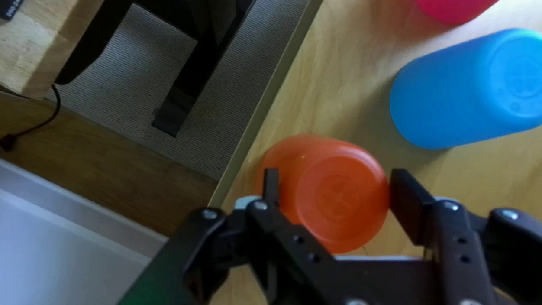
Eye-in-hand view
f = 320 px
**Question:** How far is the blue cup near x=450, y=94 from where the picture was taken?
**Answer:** Roughly 18.8 centimeters.

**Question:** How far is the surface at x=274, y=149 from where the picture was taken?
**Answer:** Roughly 22.1 centimeters.

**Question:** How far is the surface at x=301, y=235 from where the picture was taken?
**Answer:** Roughly 9.6 centimeters.

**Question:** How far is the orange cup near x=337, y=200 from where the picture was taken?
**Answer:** Roughly 15.8 centimeters.

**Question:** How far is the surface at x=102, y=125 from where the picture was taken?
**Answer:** Roughly 98.3 centimeters.

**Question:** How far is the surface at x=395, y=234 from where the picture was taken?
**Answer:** Roughly 25.0 centimeters.

